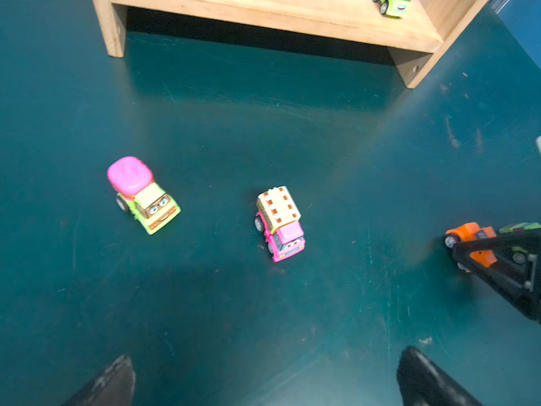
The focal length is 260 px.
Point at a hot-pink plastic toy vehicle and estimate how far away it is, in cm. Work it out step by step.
Location: (278, 215)
Edge pixels: (263, 192), (295, 253)
Size in pixels = sqrt((295 - 263)^2 + (253 - 192)^2) = 69 px
Real size ≈ 5.5 cm
Distance = focal length * real size / size in pixels = 260 * 5.5 / 69 = 20.7 cm
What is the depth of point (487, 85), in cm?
43.9
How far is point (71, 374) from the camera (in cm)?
16.1
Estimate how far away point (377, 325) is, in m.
0.22
